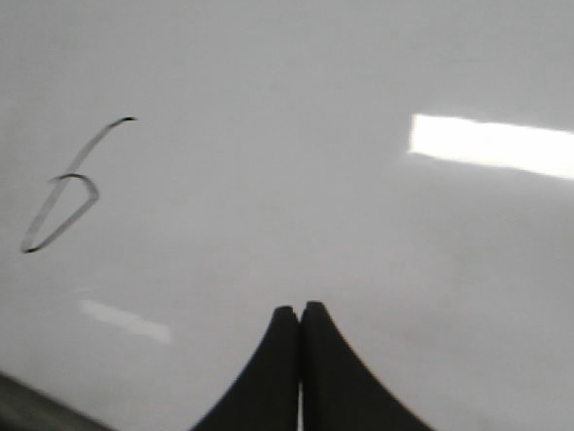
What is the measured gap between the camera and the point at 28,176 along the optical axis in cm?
34.2

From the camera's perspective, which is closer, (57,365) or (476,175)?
(476,175)

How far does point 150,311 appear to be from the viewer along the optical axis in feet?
0.900

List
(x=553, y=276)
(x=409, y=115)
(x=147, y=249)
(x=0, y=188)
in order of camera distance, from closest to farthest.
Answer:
1. (x=553, y=276)
2. (x=409, y=115)
3. (x=147, y=249)
4. (x=0, y=188)

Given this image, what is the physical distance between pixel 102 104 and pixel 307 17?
157 millimetres

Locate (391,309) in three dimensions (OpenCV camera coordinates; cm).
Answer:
(5.1, 4.6, 23.2)

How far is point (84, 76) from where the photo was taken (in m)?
0.360

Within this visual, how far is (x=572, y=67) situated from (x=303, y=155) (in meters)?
0.148

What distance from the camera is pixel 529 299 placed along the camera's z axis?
0.215m

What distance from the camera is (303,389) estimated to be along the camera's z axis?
9.4 cm

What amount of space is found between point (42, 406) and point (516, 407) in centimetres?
24.4

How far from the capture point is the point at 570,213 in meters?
0.220

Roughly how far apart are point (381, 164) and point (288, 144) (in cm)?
5.8

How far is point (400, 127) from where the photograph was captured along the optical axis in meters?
0.262

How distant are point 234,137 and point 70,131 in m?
0.130

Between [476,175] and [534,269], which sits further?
[476,175]

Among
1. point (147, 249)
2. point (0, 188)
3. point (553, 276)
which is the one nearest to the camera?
point (553, 276)

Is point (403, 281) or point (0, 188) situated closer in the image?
point (403, 281)

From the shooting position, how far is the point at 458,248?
231 mm

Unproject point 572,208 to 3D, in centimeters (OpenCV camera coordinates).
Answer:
(13.3, -0.3, 22.1)

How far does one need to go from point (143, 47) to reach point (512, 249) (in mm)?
283

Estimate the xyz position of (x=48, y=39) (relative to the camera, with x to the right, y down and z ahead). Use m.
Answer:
(-0.191, -0.141, 0.390)

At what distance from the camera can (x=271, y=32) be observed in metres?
0.317
